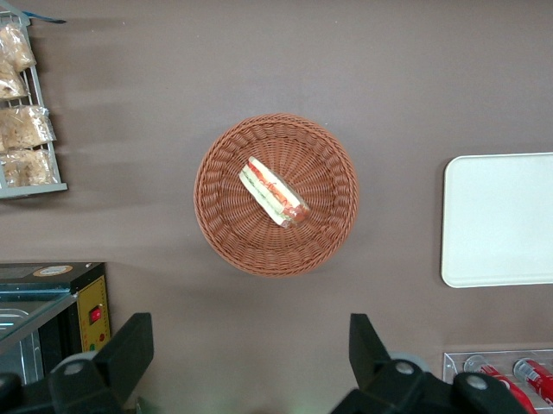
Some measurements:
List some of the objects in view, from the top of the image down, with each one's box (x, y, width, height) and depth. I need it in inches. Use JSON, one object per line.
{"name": "bagged bread", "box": [0, 105, 55, 44], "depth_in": 21.4}
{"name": "round wicker basket", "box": [194, 113, 165, 164], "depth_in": 23.5}
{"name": "bagged bread", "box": [10, 149, 46, 36], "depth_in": 22.0}
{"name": "white tray", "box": [442, 153, 111, 134], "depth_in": 25.0}
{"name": "wrapped sandwich", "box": [239, 157, 71, 71], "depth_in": 21.6}
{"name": "black toaster oven", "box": [0, 262, 111, 122], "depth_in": 19.2}
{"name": "red soda can", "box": [464, 355, 73, 59], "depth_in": 27.3}

